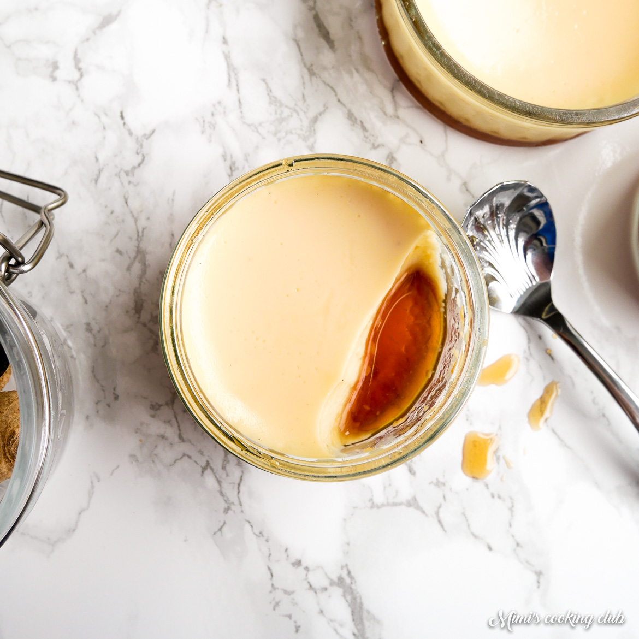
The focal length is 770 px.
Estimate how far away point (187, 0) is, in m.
0.218
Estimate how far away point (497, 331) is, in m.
0.222
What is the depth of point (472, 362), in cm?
19.3
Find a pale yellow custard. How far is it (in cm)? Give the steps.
Position in the image: (295, 303)
Edges: (234, 426), (358, 181)
Size in the image = sqrt((358 - 234)^2 + (426 - 181)^2) = 275 px
Real size: about 7.0 cm
Depth = focal length * real size / size in the image = 770 * 7.0 / 275 = 19.6 cm
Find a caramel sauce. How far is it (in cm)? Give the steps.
Position in the image: (397, 356)
Edges: (360, 439), (429, 277)
Size in the image = sqrt((429 - 360)^2 + (439 - 277)^2) = 176 px
Real size: about 4.6 cm
Depth = focal length * real size / size in the image = 770 * 4.6 / 176 = 20.1 cm
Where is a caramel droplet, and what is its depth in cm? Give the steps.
Position in the image: (478, 454)
Edges: (473, 478), (484, 432)
Size in the image = sqrt((484 - 473)^2 + (478 - 432)^2) = 47 px
Real size: about 1.3 cm
Depth = focal length * real size / size in the image = 770 * 1.3 / 47 = 21.3 cm
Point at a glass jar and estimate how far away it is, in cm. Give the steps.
Position in the image: (448, 367)
Edges: (161, 293), (481, 357)
Size in the image = sqrt((481 - 161)^2 + (357 - 293)^2) = 326 px
Real size: about 8.2 cm
Depth = focal length * real size / size in the image = 770 * 8.2 / 326 = 19.4 cm
